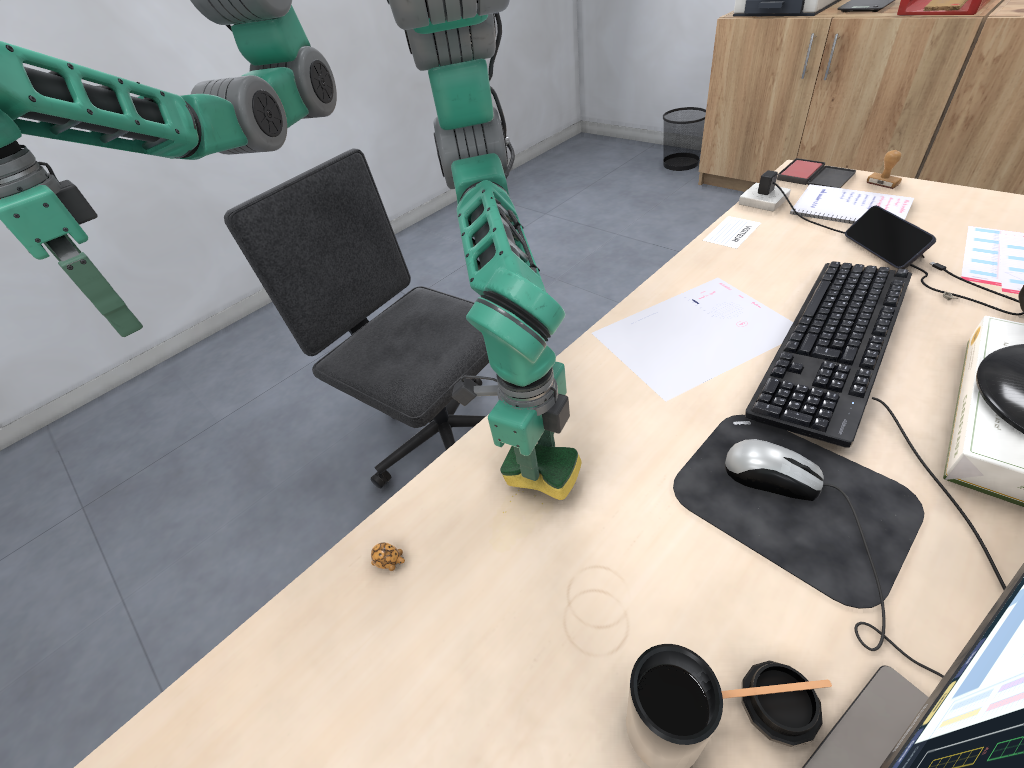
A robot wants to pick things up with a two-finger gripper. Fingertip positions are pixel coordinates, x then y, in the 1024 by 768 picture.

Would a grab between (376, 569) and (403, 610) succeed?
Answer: No

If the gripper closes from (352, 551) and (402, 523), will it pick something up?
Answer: No

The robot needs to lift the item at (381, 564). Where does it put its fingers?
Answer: [[361, 574], [413, 543]]

